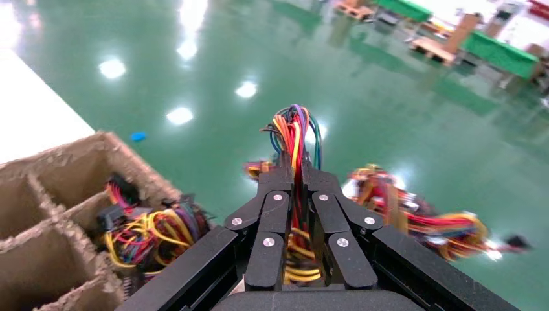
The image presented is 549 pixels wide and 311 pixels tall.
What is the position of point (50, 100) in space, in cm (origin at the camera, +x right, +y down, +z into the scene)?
(-60.3, -15.7, 74.7)

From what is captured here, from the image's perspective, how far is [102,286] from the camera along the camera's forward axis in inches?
10.98

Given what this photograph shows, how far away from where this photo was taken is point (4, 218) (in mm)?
329

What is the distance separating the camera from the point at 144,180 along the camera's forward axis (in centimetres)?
36.3

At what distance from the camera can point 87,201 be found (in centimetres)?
33.3

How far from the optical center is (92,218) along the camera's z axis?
0.343m

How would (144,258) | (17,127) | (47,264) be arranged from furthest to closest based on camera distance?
(17,127) → (47,264) → (144,258)

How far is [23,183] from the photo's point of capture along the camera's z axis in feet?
1.067

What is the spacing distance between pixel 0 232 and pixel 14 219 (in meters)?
0.020

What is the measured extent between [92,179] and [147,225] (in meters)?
0.176

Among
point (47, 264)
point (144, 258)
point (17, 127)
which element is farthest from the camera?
point (17, 127)

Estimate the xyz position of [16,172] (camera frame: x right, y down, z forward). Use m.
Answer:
(-0.293, 0.016, 0.315)

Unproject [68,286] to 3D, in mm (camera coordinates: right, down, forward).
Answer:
(-273, 167, 367)

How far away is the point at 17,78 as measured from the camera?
76.5 cm

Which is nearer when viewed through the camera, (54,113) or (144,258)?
(144,258)

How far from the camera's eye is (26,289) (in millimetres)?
323

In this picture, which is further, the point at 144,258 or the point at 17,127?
the point at 17,127

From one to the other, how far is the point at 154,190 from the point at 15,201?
0.154 metres

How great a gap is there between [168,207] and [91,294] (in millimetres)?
113

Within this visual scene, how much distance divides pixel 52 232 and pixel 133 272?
0.106 metres

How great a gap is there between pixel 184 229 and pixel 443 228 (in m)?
0.285

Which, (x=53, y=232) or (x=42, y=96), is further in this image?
(x=42, y=96)

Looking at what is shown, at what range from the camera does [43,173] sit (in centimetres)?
33.8
